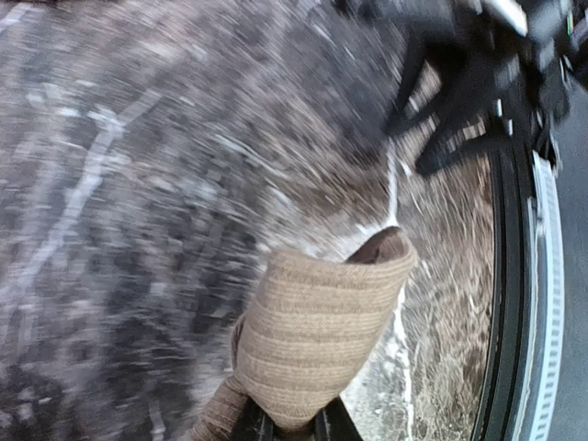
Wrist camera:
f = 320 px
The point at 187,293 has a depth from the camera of 18.2 cm.
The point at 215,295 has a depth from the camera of 18.6 cm.
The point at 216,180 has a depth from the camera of 20.8 cm.
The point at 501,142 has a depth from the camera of 15.2 cm.
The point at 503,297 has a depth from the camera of 22.9 cm.
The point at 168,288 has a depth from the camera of 18.1 cm.
